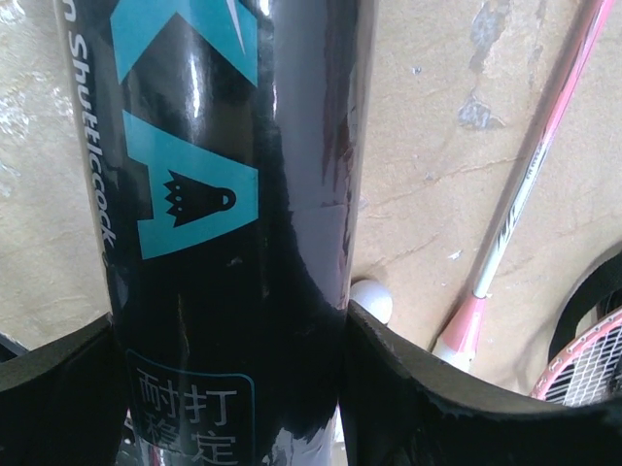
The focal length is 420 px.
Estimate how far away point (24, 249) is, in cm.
17.8
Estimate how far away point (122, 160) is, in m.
0.084
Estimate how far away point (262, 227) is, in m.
0.086
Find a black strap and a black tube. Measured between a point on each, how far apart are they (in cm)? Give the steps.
Black strap: at (606, 286), depth ≈ 26.8 cm
Black tube: at (221, 84), depth ≈ 7.4 cm
Difference across the image ≈ 23.5 cm
Depth difference = 26.8 - 7.4 = 19.4 cm
Total distance = sqrt(difference across the image^2 + depth difference^2) = sqrt(23.5^2 + 19.4^2) = 30.5 cm
